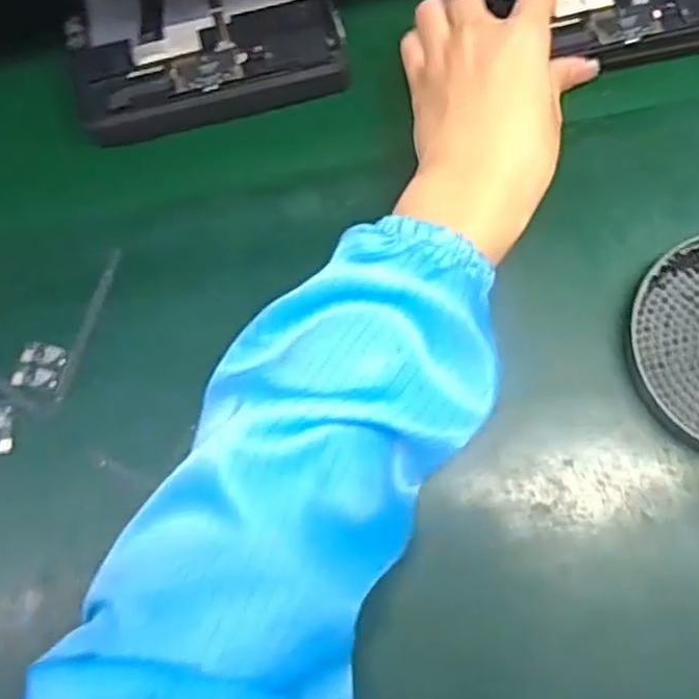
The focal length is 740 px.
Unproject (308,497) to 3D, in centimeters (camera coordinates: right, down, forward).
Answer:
(-1.2, 4.9, 26.1)

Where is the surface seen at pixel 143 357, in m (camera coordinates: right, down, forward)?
(-0.105, 0.001, 0.401)

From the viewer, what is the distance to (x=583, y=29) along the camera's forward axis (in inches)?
15.75

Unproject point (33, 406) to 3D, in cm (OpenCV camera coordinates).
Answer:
(-15.9, 2.6, 39.9)

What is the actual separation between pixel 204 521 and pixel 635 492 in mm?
212

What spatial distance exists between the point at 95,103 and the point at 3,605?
0.265 meters

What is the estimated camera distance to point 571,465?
0.364 metres

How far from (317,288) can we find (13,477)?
7.77 inches

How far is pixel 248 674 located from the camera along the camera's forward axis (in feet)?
0.792

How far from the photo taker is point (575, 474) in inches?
14.28

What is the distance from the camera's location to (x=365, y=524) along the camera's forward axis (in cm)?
28.6

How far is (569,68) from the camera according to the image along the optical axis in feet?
1.305

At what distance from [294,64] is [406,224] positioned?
0.508ft

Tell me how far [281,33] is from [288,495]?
28.3 centimetres

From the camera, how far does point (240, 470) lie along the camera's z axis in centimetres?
26.0

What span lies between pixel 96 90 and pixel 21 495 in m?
0.222

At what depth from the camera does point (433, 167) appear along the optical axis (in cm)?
34.2

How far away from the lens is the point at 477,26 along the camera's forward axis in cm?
36.7
